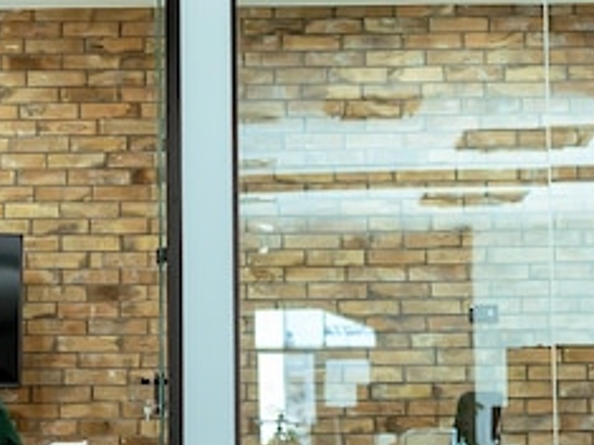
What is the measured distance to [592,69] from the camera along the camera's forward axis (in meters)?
6.21

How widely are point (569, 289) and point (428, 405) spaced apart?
56 cm

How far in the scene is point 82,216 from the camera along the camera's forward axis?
961 centimetres

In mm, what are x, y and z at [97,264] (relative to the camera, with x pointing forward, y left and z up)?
(9592, 970, -202)

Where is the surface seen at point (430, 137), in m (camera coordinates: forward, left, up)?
(6.20, -0.42, 0.26)

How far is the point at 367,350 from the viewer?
6.09 metres

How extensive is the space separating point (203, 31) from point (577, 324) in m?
1.47

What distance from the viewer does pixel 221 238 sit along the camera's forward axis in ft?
20.2

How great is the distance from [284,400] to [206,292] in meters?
0.41

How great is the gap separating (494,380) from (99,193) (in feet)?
12.9

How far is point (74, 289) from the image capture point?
9568 millimetres

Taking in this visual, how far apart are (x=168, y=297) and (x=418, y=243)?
79 cm

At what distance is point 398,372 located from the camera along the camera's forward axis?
20.0 feet

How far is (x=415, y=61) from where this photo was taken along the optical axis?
620 centimetres

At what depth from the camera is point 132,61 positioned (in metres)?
9.58

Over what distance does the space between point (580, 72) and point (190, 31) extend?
3.99ft

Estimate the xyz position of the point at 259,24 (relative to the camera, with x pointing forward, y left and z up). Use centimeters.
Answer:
(624, 12, 62)

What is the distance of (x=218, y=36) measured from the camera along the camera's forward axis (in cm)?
622
